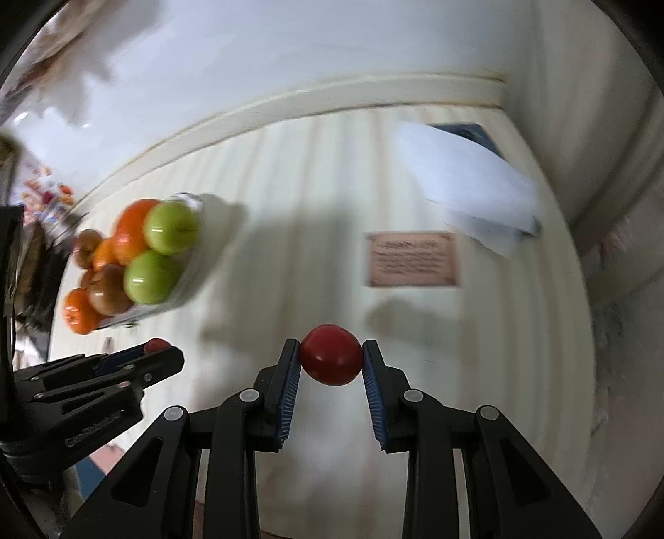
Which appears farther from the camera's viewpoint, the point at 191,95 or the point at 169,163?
the point at 169,163

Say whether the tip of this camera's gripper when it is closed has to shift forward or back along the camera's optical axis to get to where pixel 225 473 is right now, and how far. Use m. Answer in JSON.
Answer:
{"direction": "back", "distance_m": 0.088}

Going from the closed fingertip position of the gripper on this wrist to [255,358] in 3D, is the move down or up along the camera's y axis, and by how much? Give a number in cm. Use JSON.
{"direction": "down", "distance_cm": 2.7}

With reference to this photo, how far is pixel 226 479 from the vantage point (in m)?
0.040

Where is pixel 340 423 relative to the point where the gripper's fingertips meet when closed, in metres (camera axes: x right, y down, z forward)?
(0.006, 0.065, 0.034)

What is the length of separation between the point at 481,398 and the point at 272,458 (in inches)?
6.44

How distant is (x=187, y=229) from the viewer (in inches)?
7.80

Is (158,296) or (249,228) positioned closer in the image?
(158,296)

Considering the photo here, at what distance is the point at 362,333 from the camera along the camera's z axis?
18.4 cm

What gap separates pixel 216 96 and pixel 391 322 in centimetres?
37.5

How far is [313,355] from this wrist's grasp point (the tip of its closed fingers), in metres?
0.027

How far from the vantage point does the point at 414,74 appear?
0.765 ft

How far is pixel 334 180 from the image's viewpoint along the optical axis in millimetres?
244

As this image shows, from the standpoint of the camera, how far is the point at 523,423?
12.7 centimetres

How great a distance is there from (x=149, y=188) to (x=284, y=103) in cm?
28.8

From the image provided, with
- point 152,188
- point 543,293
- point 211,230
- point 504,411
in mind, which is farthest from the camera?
point 152,188

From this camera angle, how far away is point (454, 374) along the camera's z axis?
0.515 ft

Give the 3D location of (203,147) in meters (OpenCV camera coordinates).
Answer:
(-0.214, -0.225, 0.349)

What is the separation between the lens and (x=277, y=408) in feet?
0.223

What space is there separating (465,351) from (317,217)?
6.67 inches

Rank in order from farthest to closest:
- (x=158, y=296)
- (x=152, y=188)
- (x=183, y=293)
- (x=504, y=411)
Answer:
(x=152, y=188) > (x=183, y=293) > (x=158, y=296) > (x=504, y=411)

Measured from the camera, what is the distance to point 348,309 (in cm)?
19.3

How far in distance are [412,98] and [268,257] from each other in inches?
10.88

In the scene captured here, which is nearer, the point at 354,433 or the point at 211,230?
the point at 354,433

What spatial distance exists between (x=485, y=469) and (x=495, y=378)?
0.441 ft

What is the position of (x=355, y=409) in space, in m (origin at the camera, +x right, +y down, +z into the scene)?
(0.018, 0.090, 0.165)

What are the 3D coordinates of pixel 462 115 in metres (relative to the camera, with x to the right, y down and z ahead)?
(0.167, -0.210, 0.242)
